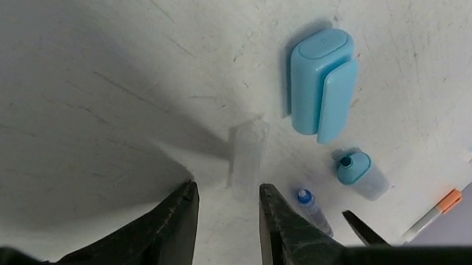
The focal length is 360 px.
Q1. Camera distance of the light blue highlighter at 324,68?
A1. Estimated at 12.0 cm.

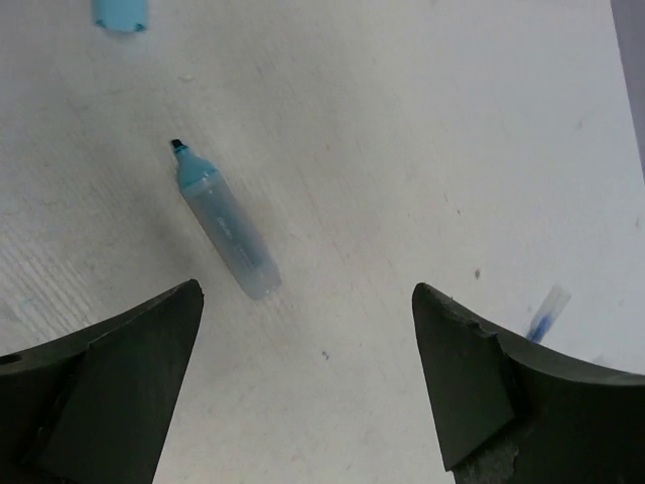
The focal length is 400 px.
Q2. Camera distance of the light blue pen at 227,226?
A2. Estimated at 22.4 cm.

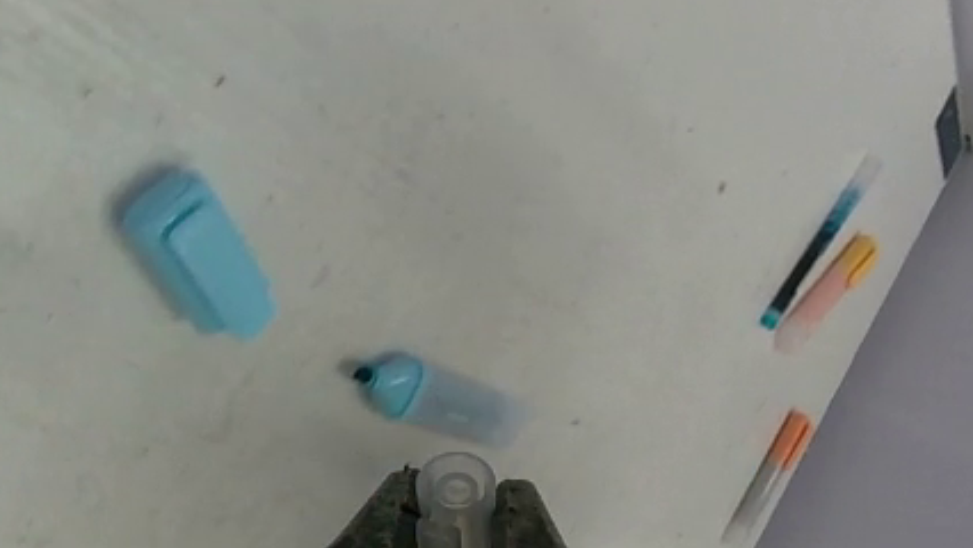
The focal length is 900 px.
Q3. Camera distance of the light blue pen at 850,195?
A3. Estimated at 59.4 cm.

